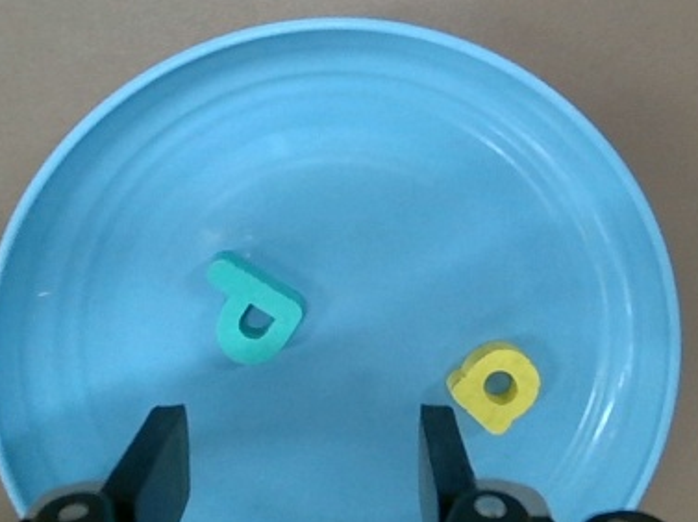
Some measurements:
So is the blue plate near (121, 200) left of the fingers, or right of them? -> left
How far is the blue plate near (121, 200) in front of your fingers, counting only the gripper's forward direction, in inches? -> roughly 1.9 inches
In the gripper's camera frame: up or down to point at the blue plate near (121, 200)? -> up
